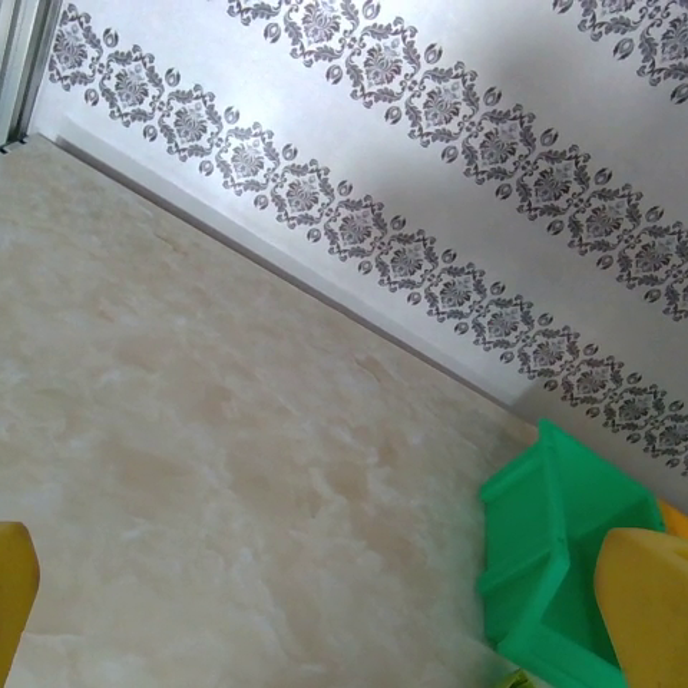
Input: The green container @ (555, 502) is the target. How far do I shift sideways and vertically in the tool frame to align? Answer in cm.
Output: right by 16.2 cm, down by 18.7 cm
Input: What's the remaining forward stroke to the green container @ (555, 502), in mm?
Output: around 226 mm
